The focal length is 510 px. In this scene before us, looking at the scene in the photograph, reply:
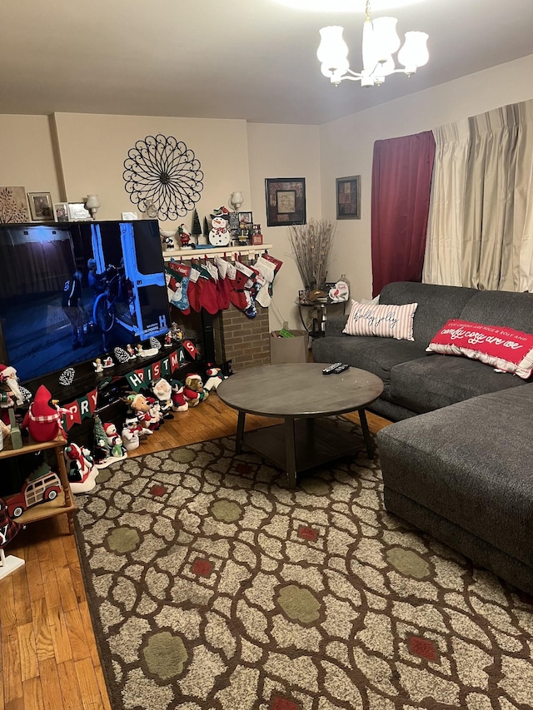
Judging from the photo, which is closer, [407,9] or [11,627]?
[11,627]

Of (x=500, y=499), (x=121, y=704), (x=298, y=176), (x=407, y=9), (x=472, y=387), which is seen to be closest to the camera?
(x=121, y=704)

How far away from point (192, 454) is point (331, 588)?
4.44ft

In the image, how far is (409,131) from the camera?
4.05 meters

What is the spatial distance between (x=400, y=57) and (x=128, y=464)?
242cm

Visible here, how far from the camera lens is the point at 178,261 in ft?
13.9

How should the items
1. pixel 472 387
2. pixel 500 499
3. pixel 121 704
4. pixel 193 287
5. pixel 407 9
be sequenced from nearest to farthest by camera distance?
pixel 121 704
pixel 500 499
pixel 407 9
pixel 472 387
pixel 193 287

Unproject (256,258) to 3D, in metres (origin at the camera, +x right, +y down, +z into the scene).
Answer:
(-0.09, -0.87, 4.65)

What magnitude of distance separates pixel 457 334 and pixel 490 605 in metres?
1.81

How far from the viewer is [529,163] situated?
320 centimetres

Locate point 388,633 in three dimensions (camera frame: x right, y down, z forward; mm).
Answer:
(395, 900, 1662)

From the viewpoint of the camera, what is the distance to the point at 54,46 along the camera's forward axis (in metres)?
2.46

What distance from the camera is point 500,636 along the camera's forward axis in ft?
5.34

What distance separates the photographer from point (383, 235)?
173 inches

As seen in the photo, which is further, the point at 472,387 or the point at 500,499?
the point at 472,387

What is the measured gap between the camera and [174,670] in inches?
61.6

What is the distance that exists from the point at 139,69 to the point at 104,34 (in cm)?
55

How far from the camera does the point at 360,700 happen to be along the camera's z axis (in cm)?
144

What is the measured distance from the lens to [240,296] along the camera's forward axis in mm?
4480

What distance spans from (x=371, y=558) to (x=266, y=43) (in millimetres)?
2438

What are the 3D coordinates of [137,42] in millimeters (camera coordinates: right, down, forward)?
(-615, -1498, 2457)

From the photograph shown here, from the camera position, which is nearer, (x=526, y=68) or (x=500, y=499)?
(x=500, y=499)

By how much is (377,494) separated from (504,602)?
2.58ft
